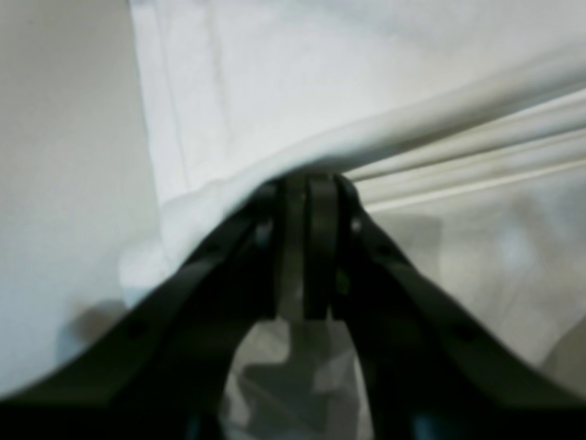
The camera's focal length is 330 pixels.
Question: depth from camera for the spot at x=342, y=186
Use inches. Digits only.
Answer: 4.1

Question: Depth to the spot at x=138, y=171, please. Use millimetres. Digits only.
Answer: 119

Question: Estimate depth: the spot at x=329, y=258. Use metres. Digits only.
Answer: 0.095

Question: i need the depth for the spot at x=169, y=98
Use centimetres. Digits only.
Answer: 12.0

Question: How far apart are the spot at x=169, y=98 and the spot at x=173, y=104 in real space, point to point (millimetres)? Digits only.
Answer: 3

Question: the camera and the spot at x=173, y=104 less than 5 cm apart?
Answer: Nope

